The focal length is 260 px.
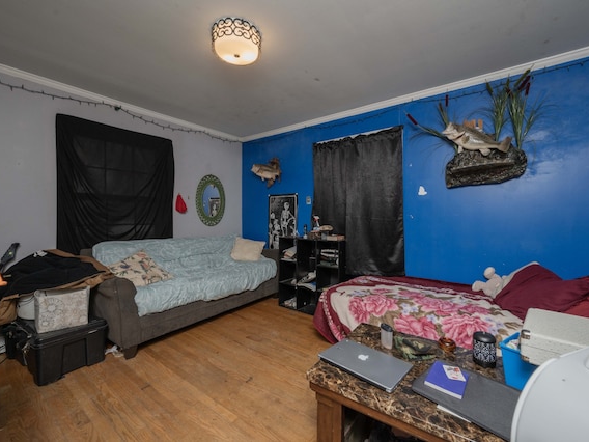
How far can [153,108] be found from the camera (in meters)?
3.36

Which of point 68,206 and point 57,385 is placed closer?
point 57,385

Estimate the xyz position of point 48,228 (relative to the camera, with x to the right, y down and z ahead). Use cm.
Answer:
(-256, 8, 278)

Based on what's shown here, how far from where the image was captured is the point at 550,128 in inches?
85.4

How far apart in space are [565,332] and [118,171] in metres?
3.95

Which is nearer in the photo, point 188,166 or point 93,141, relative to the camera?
point 93,141

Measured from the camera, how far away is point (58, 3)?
1704mm

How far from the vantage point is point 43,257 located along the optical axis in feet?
7.83

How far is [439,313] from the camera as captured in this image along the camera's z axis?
1842 mm

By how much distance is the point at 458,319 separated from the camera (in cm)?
176

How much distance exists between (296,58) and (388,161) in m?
1.53

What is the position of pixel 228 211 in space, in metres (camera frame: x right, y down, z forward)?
(-1.13, -0.17, 4.48)

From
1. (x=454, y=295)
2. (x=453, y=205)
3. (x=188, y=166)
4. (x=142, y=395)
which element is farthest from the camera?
(x=188, y=166)

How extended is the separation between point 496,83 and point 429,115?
607 mm

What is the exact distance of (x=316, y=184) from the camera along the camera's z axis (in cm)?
364

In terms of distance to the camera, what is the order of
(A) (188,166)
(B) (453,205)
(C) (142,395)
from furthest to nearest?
(A) (188,166)
(B) (453,205)
(C) (142,395)

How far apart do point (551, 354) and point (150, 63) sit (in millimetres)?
3208

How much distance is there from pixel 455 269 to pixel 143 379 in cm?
298

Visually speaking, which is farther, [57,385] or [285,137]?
[285,137]

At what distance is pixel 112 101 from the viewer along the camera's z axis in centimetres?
312

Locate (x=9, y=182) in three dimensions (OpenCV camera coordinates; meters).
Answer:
(-2.72, -0.37, 2.56)

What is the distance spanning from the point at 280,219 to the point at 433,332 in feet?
8.96

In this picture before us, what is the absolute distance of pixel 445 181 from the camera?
2.68 metres
